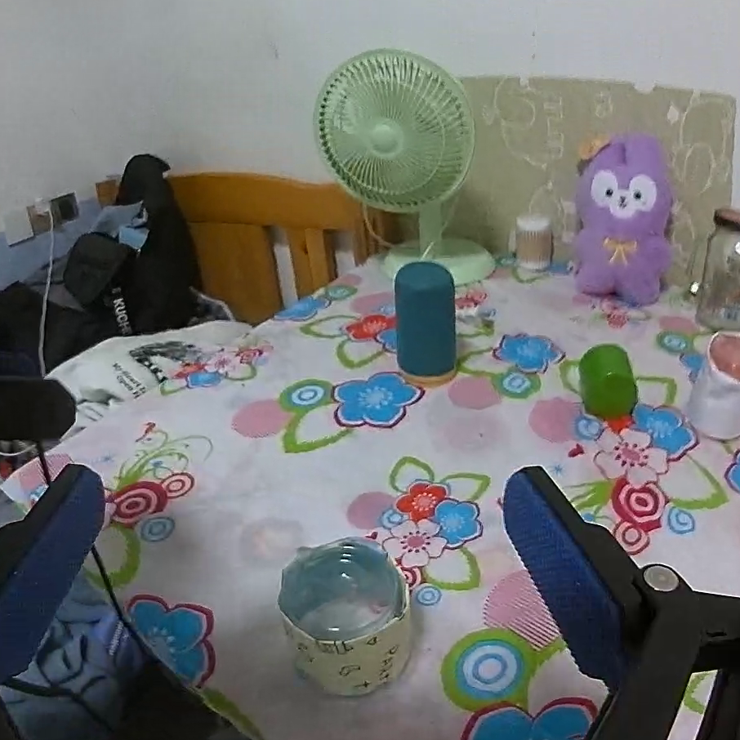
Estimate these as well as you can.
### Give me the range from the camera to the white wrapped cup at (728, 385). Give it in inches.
roughly 11.6 in

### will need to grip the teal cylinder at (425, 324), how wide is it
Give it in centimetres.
roughly 5.6 cm

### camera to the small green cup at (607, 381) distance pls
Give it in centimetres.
roughly 36.5 cm

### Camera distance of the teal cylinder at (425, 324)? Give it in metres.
roughly 0.449 m

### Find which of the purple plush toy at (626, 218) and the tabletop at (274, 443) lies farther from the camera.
the purple plush toy

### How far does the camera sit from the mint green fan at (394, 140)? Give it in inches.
roughly 22.7 in

